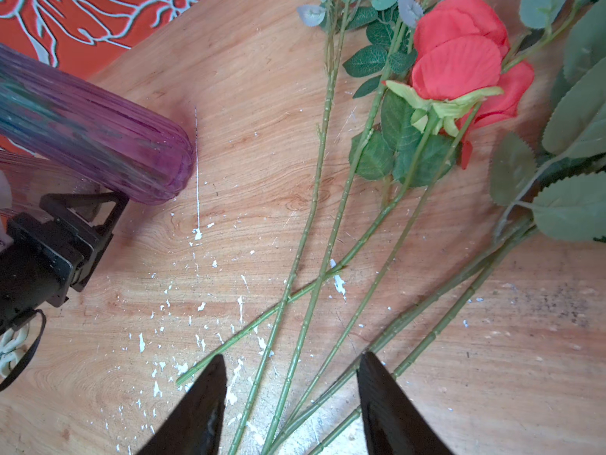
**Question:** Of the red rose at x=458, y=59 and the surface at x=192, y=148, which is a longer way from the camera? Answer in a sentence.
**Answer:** Given the red rose at x=458, y=59 and the surface at x=192, y=148, the farther one from the lens is the surface at x=192, y=148.

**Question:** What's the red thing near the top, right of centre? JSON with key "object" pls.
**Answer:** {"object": "artificial rose"}

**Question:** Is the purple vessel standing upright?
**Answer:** No, it's on its side.

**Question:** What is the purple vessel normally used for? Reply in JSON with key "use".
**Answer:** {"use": "holding flowers"}

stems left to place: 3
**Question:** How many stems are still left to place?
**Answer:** 3 stems

